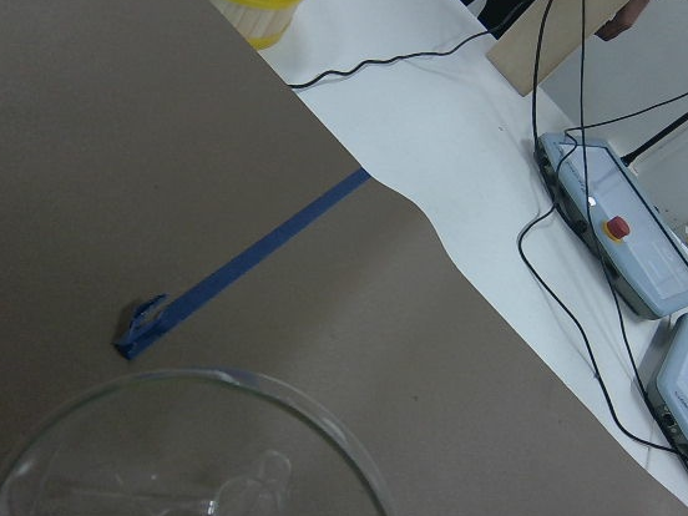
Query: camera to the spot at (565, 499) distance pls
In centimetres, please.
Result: Approx. 35.0 cm
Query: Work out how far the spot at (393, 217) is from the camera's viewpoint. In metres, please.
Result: Approx. 0.400 m
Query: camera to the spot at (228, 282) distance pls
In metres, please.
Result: Approx. 0.297 m
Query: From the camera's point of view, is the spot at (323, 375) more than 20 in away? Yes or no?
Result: No
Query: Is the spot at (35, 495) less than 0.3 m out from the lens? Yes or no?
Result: Yes
